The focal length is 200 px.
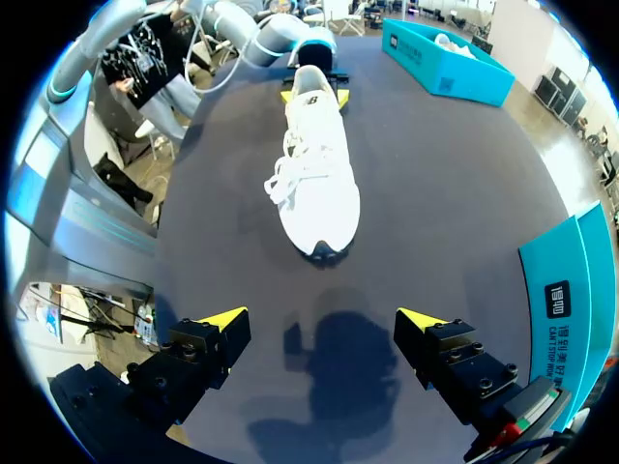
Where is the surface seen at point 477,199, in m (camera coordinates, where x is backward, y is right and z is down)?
(-0.265, 0.257, -0.064)

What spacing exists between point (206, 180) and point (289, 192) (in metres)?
0.225

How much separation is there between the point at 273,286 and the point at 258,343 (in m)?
0.080

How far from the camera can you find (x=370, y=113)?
344 mm

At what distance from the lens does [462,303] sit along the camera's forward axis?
219 millimetres

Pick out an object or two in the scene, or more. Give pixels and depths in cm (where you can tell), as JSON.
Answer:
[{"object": "dark table", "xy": [463, 193], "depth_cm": 27.0}, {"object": "pale shoe", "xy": [448, 41]}, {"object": "white shoe", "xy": [315, 184], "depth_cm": 21.1}, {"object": "teal shoebox", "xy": [426, 61]}]

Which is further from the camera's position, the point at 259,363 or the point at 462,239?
the point at 462,239

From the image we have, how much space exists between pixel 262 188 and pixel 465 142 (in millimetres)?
402

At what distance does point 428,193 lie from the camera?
0.905 ft

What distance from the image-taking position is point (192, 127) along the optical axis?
0.405 meters

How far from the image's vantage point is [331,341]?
224 mm

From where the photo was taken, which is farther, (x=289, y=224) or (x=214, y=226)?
(x=214, y=226)

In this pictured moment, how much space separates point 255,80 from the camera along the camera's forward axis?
17.71 inches

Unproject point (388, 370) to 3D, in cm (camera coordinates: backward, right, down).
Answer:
(-20.4, 8.1, 16.5)

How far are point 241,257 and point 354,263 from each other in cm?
15.6

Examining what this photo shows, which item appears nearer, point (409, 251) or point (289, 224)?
point (289, 224)

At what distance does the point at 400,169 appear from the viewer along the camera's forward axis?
0.294 metres

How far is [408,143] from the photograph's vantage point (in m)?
0.311
